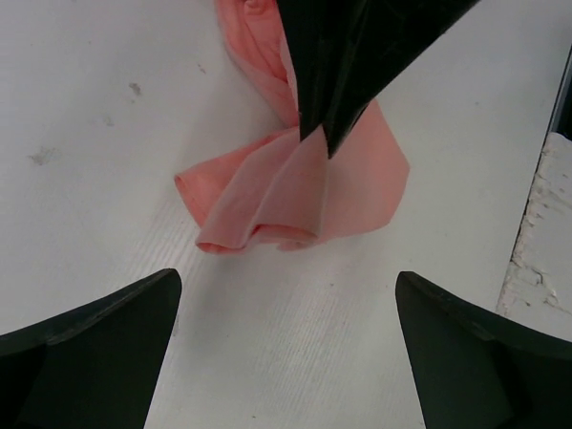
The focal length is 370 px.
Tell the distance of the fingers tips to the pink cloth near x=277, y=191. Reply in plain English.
That's about 3.7cm.
